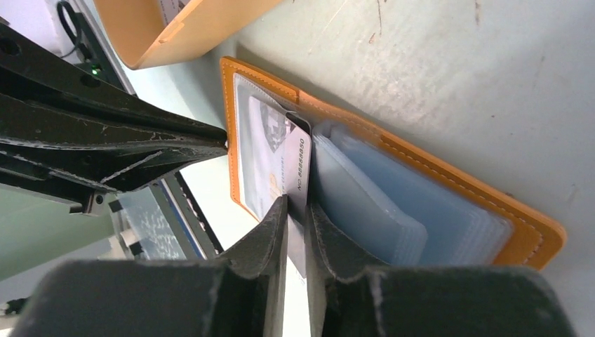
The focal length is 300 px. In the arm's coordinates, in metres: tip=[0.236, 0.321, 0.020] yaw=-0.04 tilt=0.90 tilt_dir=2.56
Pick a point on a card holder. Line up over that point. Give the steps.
Card holder: pixel (534, 245)
Where the gripper would land: (311, 195)
Gap right in the image ~ 0.090 m
Gap up in the image ~ 0.027 m (measured parallel to the ground, though from here the point appears below the landing spot)
Image right, in the arm's axes = (cos(yaw), sin(yaw)) = (cos(-0.04), sin(-0.04)) = (0.999, -0.040)
Image up, in the arm's axes = (-sin(yaw), cos(yaw)) = (0.040, 0.999)
Move = gap right * image right + gap up * image up = 0.090 * (0.999, -0.040) + 0.027 * (0.040, 0.999) = (0.091, 0.023) m
Target = tip + move = (0.236, 0.321) + (0.091, 0.023) = (0.327, 0.344) m
Length of the move = sqrt(0.091**2 + 0.023**2) = 0.094 m
Lined up already (within 0.02 m)? 0.094 >= 0.02, so no
